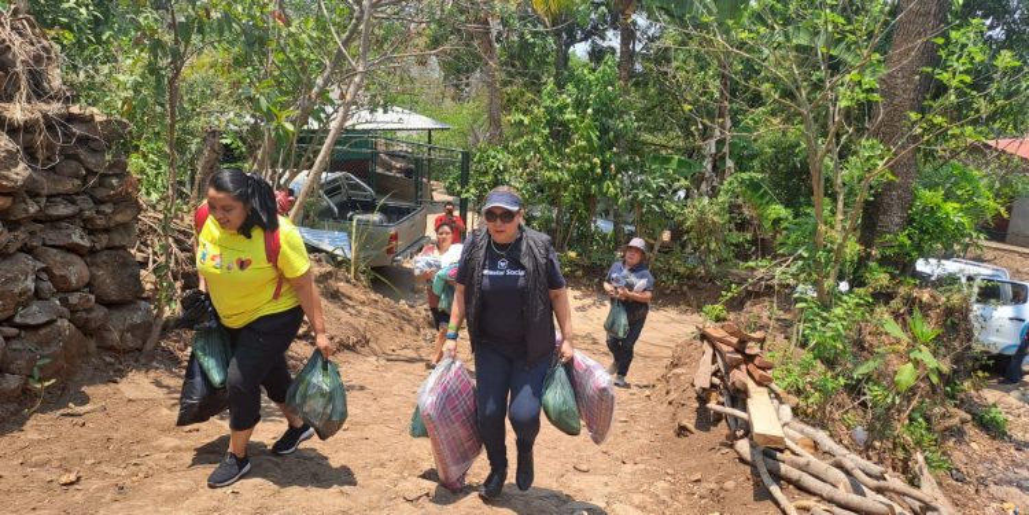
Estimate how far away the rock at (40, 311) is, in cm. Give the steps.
Opposite edges: (12, 323), (66, 308)
Actual span ≈ 33.7 cm
Apparent span = √((66 − 12)² + (323 − 308)²) = 56 px
Focal length ≈ 770 px
Depth = focal length × actual span / apparent span = 770 × 33.7 / 56 = 463.4 cm
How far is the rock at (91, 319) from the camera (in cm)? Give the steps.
Opposite edges: (73, 323), (108, 310)
Actual span ≈ 24.8 cm
Apparent span = √((108 − 73)² + (323 − 310)²) = 37 px
Depth = focal length × actual span / apparent span = 770 × 24.8 / 37 = 516.1 cm
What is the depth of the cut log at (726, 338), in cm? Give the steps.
Opposite edges: (700, 329), (745, 345)
Actual span ≈ 40.2 cm
Apparent span = √((745 − 700)² + (345 − 329)²) = 48 px
Depth = focal length × actual span / apparent span = 770 × 40.2 / 48 = 644.9 cm
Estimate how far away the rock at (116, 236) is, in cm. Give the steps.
Opposite edges: (90, 238), (136, 234)
Actual span ≈ 32.1 cm
Apparent span = √((136 − 90)² + (238 − 234)²) = 46 px
Depth = focal length × actual span / apparent span = 770 × 32.1 / 46 = 537.3 cm
